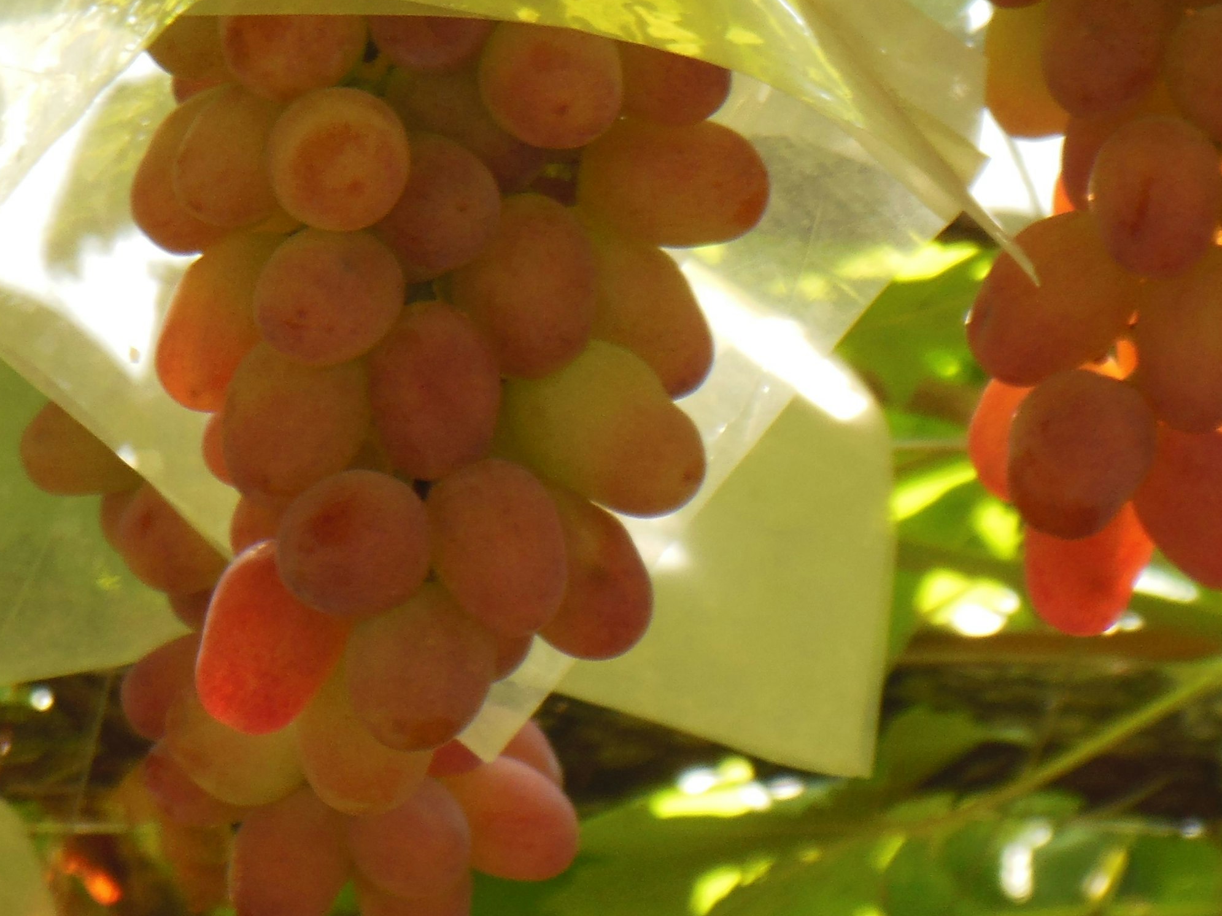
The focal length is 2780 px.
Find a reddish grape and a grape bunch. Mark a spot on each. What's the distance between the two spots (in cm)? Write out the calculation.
Reddish grape: at (607, 432), depth ≈ 71.3 cm
Grape bunch: at (405, 427), depth ≈ 68.9 cm
Difference across the image ≈ 4.9 cm
Depth difference = 71.3 - 68.9 = 2.4 cm
Total distance = √(difference across the image² + depth difference²) = √(4.9² + 2.4²) = 5.5 cm
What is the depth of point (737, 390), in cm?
82.1
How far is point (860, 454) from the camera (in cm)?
87.9
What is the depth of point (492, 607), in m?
0.680
